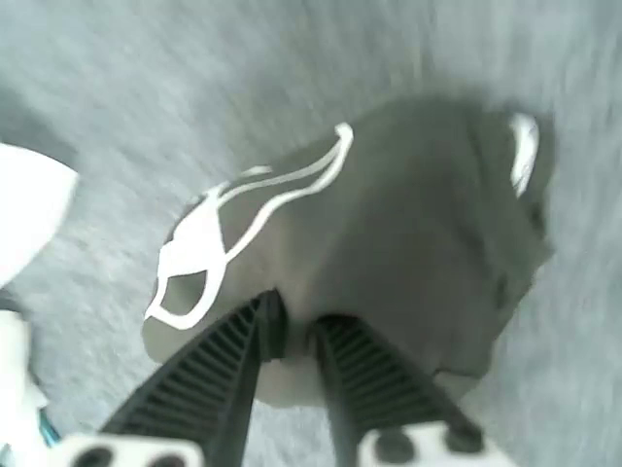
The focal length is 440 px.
i need the depth for pixel 331,125
(Unit: centimetres)
22.1
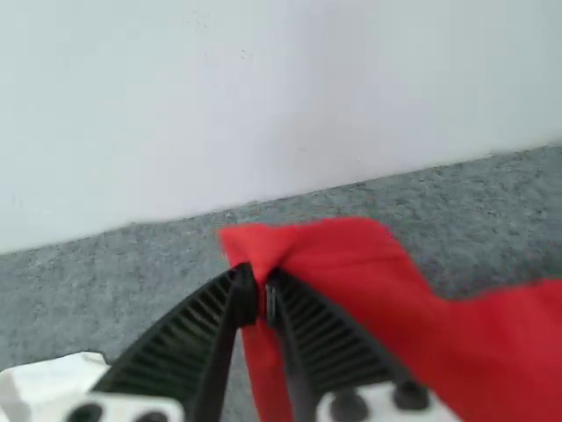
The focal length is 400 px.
i need the depth for the white wall located at 262,89
(Unit: centimetres)
29.2
